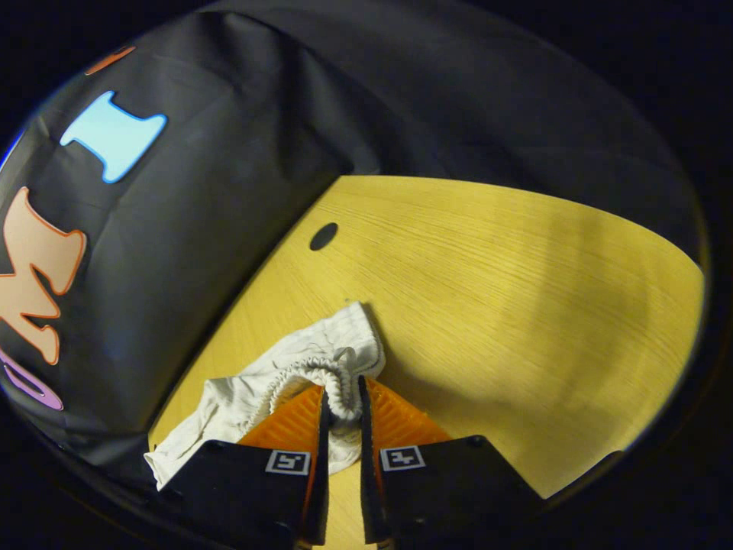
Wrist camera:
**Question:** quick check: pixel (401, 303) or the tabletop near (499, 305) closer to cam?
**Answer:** tabletop near (499, 305)

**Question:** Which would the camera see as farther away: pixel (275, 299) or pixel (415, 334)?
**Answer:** pixel (275, 299)

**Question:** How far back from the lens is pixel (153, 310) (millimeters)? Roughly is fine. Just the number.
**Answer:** 302

